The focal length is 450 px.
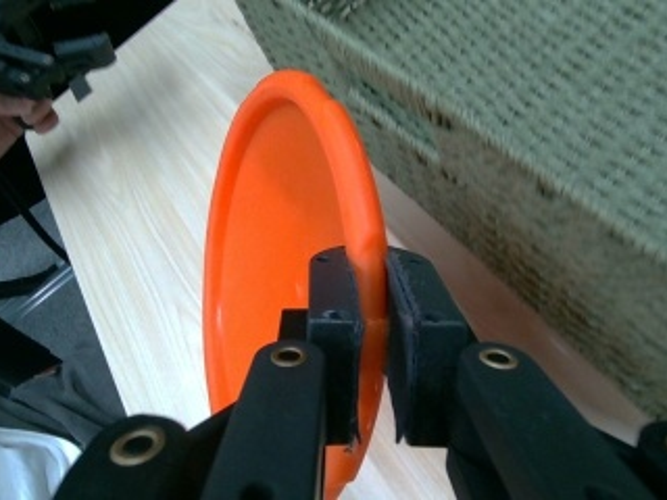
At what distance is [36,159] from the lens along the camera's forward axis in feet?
1.620

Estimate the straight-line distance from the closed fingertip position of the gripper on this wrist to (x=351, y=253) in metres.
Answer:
0.015

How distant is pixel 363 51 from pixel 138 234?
0.873 feet

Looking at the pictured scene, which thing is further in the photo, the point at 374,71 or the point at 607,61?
the point at 607,61

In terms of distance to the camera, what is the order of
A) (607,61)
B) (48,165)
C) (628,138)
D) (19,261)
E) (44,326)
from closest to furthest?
(628,138) → (607,61) → (48,165) → (44,326) → (19,261)

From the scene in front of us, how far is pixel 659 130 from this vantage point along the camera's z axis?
27.1 cm

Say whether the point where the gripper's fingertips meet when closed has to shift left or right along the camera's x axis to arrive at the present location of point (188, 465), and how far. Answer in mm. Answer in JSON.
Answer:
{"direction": "left", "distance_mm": 23}

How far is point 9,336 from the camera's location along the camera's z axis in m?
0.572

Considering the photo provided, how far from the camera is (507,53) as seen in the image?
330 millimetres

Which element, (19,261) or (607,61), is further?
(19,261)

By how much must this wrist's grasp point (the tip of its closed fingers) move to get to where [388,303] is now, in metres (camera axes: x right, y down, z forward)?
(0.006, 0.003, -0.017)

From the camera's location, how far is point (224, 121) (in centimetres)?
41.2

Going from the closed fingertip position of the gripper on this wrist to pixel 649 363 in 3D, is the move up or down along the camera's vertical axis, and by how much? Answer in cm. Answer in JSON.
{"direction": "down", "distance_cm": 3.6}

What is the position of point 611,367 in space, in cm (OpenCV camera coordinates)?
(13.0, 5.5, 21.4)

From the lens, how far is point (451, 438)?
0.247 feet

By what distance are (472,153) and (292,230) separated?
0.267 ft

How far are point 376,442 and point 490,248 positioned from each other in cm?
12.4

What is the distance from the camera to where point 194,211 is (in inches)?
14.82

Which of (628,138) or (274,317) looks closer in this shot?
(274,317)

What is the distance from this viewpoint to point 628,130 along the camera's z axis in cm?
27.7

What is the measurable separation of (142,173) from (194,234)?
4.13 inches

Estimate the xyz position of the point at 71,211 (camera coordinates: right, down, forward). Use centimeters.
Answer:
(-25.7, -3.8, 43.4)

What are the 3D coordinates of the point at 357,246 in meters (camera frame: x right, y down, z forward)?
(0.005, -0.001, 0.098)

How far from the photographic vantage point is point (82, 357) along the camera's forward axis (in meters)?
0.482

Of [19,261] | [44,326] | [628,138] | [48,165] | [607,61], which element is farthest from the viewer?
[19,261]

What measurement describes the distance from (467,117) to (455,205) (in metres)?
0.078

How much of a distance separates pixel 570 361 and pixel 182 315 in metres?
0.256
